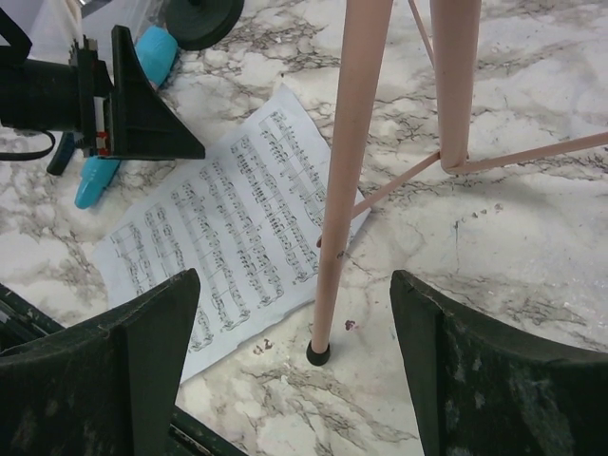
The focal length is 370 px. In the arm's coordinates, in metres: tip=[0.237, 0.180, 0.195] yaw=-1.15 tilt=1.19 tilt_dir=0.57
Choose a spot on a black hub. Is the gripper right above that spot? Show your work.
Black hub: at (197, 23)
Where the gripper would land: (378, 311)
Error right in the image ≈ -0.192 m
Error up in the image ≈ 0.348 m
Image right, in the arm's axes = (cos(yaw), sin(yaw)) = (cos(-1.15), sin(-1.15)) = (0.408, -0.913)
Image up, in the arm's axes = (-sin(yaw), cos(yaw)) = (0.913, 0.408)
Move = error right · image right + error up · image up = -0.192 · (0.408, -0.913) + 0.348 · (0.913, 0.408) = (0.239, 0.317) m
New position = tip + move = (0.237, 0.180) + (0.239, 0.317) = (0.476, 0.497) m
Distance to move = √(0.239² + 0.317²) = 0.397 m
Lined up (within 0.02 m)? 0.397 ≥ 0.02, so no
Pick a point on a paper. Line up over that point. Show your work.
Paper: at (235, 216)
Where the gripper would land: (378, 311)
Error right in the image ≈ -0.140 m
Error up in the image ≈ 0.101 m
Image right, in the arm's axes = (cos(yaw), sin(yaw)) = (cos(-1.15), sin(-1.15)) = (0.408, -0.913)
Image up, in the arm's axes = (-sin(yaw), cos(yaw)) = (0.913, 0.408)
Move = error right · image right + error up · image up = -0.140 · (0.408, -0.913) + 0.101 · (0.913, 0.408) = (0.035, 0.169) m
New position = tip + move = (0.237, 0.180) + (0.035, 0.169) = (0.272, 0.349) m
Distance to move = √(0.035² + 0.169²) = 0.173 m
Lined up already (within 0.02 m)? 0.173 ≥ 0.02, so no
